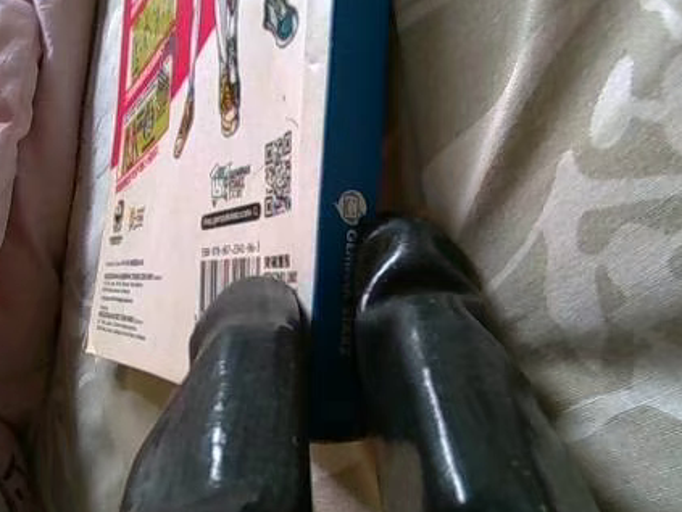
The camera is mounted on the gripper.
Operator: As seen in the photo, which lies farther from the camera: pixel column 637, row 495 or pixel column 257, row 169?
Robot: pixel column 257, row 169
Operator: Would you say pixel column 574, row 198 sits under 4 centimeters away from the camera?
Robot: no
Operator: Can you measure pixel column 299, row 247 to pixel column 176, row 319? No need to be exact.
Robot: roughly 6 centimeters
